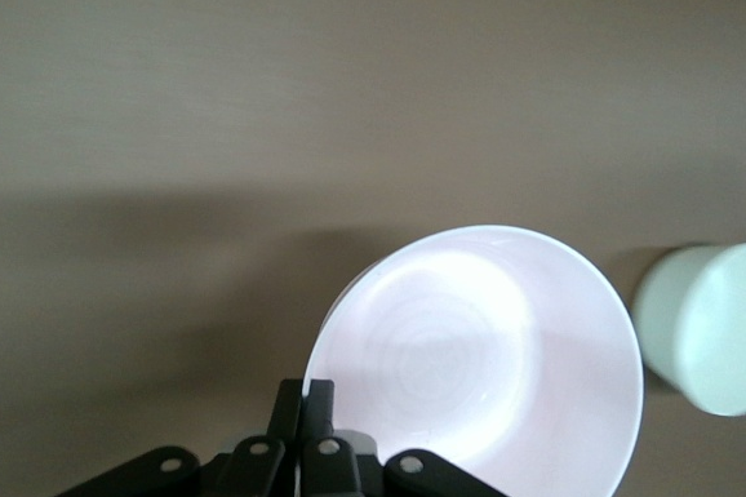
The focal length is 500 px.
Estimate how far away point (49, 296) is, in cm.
23.7
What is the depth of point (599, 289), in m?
0.164
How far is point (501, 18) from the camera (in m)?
0.287
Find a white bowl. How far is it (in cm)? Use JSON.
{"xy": [475, 356], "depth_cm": 19.8}
